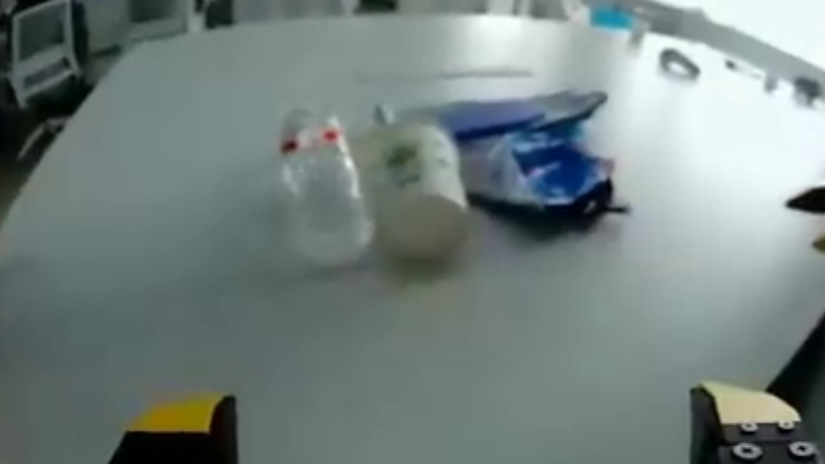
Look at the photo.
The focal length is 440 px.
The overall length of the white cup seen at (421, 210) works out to 0.09 metres.
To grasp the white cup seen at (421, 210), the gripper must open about 0.05 metres.
